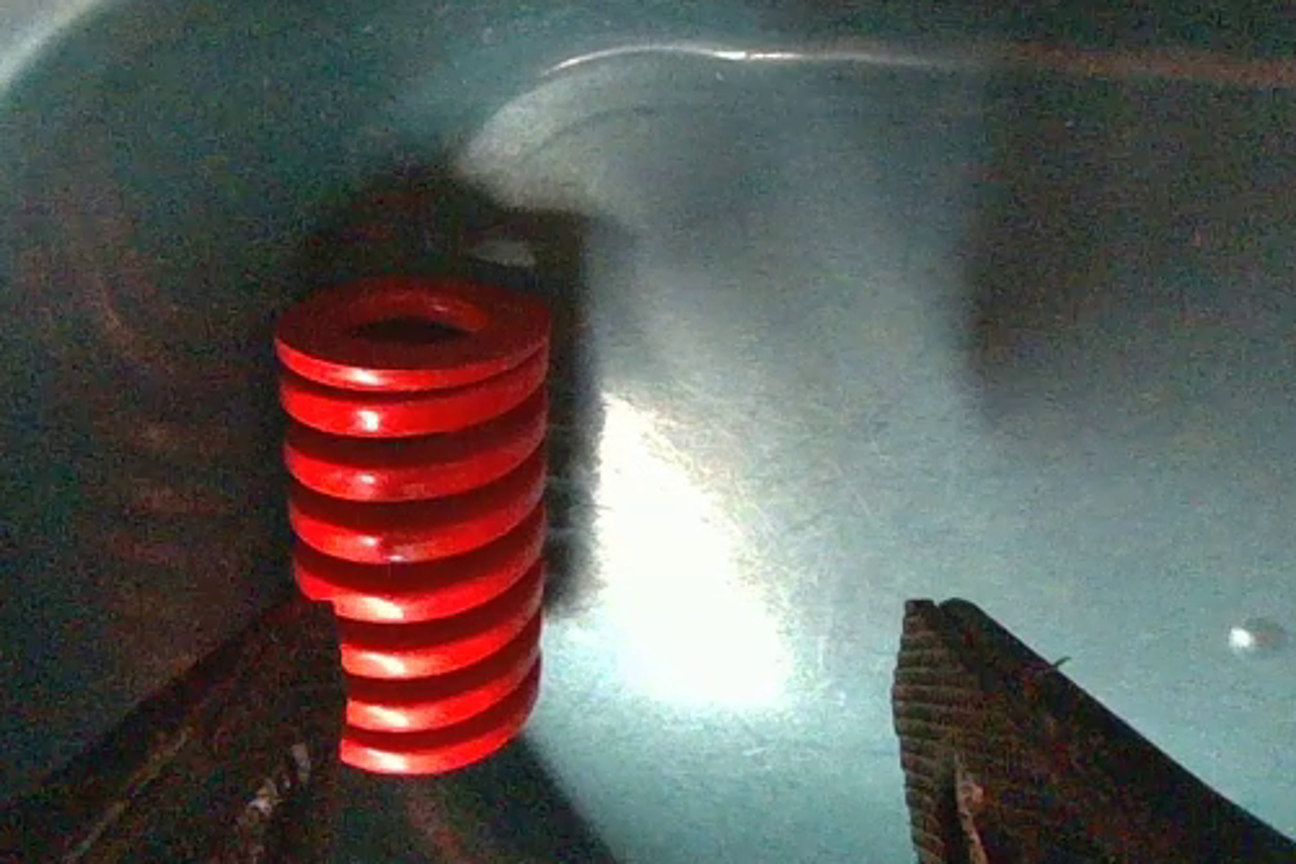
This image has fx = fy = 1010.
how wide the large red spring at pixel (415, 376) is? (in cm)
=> 2.8 centimeters.
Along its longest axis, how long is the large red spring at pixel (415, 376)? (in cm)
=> 5.5 centimeters.
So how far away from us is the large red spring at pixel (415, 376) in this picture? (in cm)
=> 10.0 centimeters.
